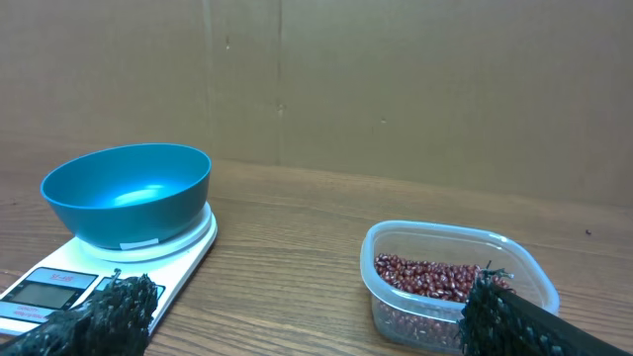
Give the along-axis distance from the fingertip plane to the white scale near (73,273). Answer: 7.0 in or so.
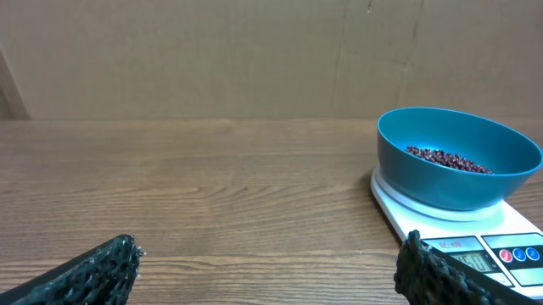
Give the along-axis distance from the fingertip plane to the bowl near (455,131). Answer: 11.3 in or so.
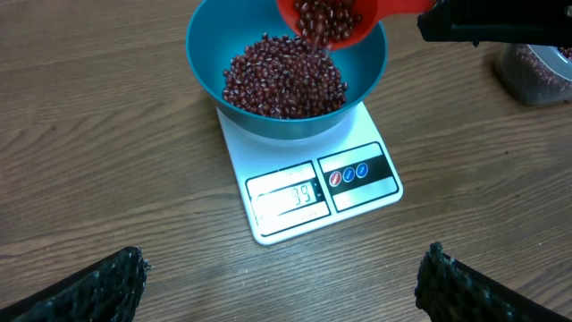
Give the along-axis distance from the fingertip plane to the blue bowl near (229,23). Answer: 9.6 in or so.
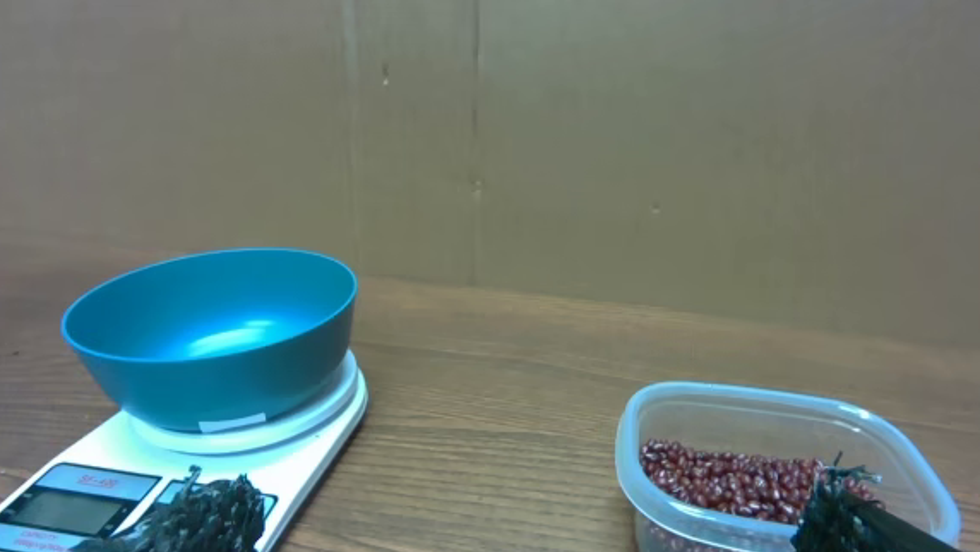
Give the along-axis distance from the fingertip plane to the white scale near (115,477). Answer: 6.9 in or so.
